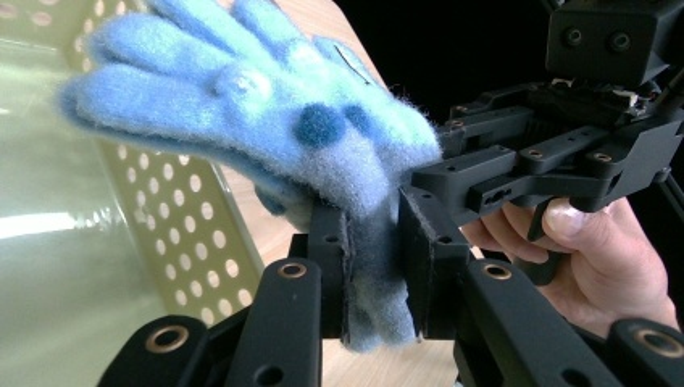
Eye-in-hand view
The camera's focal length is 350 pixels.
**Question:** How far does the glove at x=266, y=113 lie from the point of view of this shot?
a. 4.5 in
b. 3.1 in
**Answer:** b

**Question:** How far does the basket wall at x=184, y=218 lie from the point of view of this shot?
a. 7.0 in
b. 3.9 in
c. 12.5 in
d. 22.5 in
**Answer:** a

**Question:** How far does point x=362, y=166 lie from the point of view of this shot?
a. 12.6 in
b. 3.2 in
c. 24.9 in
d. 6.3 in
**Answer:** b

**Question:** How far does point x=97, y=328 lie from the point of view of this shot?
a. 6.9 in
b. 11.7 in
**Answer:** a

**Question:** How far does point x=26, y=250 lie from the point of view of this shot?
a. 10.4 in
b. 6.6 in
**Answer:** b

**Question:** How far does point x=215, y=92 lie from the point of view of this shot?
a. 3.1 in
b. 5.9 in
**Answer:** a

